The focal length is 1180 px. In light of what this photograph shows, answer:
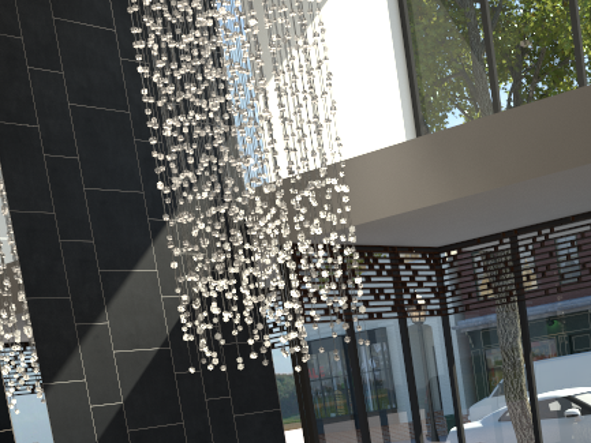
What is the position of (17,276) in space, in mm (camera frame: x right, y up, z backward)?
(-1806, -366, -8058)

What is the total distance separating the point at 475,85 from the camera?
11709 millimetres

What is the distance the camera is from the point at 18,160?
27.3 feet

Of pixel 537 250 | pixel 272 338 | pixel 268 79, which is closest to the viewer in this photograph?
pixel 272 338

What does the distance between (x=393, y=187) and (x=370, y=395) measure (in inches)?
85.0

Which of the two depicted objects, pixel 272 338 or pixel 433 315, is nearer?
pixel 272 338

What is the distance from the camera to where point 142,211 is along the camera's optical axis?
906 centimetres

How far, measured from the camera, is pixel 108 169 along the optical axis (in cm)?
890

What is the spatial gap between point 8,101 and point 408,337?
4419 millimetres

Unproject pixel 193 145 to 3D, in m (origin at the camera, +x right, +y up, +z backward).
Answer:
(-0.71, 0.50, -8.90)

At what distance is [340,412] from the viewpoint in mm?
10299

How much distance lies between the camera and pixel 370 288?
10.8 metres

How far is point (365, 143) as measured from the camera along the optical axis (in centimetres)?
1139

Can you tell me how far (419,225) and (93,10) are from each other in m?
2.98

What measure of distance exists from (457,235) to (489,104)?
1.28 metres

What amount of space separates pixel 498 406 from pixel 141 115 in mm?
4444

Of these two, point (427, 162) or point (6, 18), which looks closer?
point (6, 18)

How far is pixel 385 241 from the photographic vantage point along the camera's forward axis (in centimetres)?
1089

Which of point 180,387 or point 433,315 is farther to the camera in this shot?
point 433,315

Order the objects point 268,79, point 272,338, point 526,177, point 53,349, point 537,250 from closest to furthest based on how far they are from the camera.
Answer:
point 53,349
point 526,177
point 272,338
point 268,79
point 537,250

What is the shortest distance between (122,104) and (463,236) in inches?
142

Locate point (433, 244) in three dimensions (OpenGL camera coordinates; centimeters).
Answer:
(130, -21, -1158)

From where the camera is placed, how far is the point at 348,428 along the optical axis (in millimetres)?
10343
